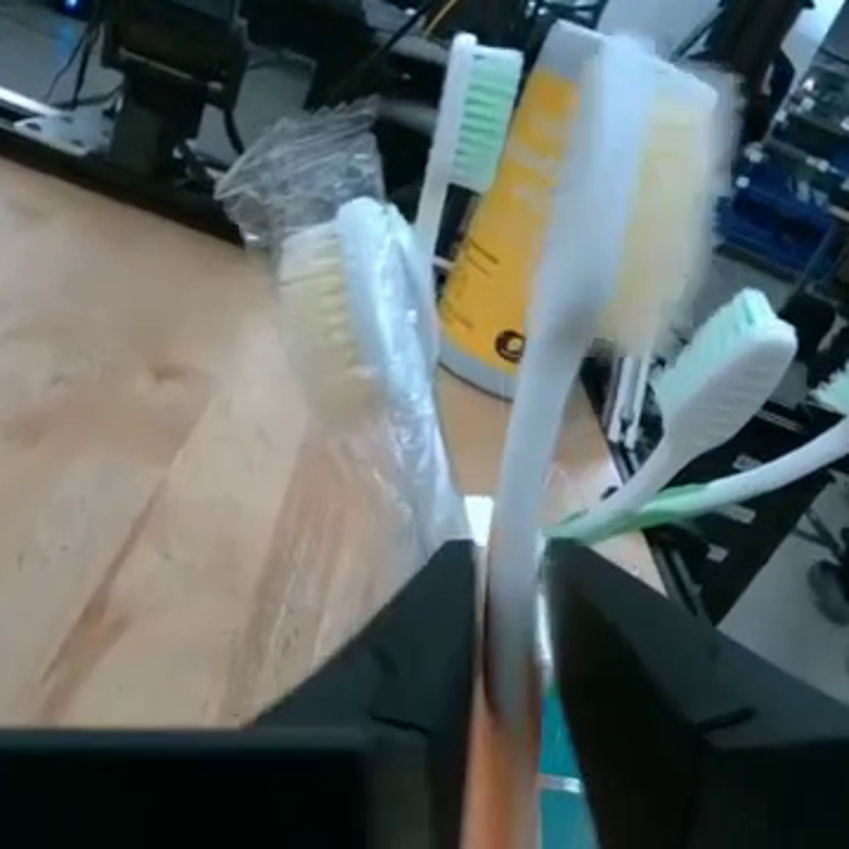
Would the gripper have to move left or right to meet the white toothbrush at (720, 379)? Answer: right
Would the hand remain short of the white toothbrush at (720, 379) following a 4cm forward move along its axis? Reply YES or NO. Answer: NO
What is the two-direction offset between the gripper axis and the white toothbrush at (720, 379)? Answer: 3.7cm to the right, 2.0cm up
